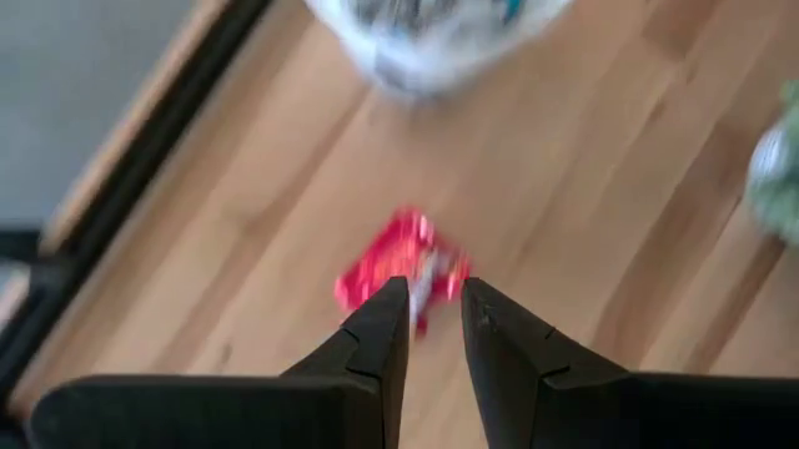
How far does the arm still need to advance before the fingertips are even with the red packet in centimetres?
16.4 cm
The gripper needs to line up with the red packet; what side-to-side move does that take in centimetres?
Left 0.6 cm
